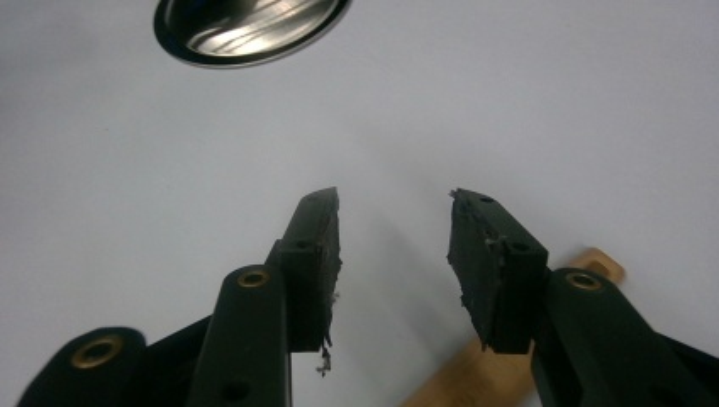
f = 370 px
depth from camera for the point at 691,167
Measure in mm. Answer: 165 millimetres
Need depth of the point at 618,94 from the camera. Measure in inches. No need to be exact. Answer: 7 inches
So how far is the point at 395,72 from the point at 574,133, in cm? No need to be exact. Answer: 10 centimetres
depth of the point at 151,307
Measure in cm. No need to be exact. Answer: 16 centimetres
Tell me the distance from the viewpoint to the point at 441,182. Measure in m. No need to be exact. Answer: 0.18 metres
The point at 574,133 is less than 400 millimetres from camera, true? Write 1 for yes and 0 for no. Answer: 1
